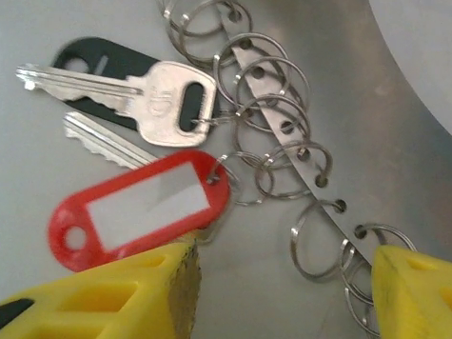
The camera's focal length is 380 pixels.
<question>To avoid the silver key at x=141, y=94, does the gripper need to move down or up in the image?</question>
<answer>Down.</answer>
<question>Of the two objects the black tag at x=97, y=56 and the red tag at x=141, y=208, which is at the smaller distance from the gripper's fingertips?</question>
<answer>The red tag.</answer>
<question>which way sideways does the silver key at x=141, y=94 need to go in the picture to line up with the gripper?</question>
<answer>Right.</answer>
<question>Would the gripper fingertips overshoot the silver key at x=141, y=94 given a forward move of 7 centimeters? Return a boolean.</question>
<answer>True</answer>
